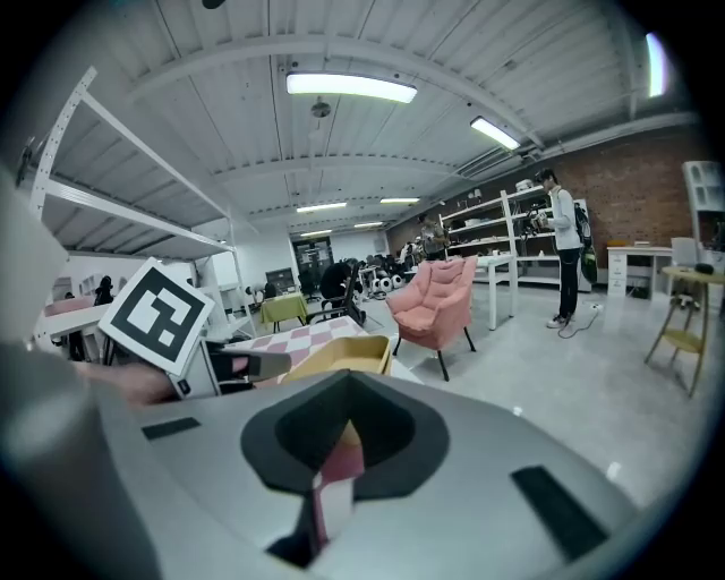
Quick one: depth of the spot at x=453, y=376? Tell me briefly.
Approximately 1.20 m.
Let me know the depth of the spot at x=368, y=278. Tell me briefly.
Roughly 5.70 m.
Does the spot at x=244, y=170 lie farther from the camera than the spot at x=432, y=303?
yes
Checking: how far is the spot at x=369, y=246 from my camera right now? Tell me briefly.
Estimated at 6.02 m.
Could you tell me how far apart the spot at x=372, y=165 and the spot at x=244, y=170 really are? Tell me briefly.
Roughly 2.27 m in a straight line.
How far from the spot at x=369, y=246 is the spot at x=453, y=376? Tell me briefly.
roughly 5.34 m
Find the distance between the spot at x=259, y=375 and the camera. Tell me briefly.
0.15 m from the camera.
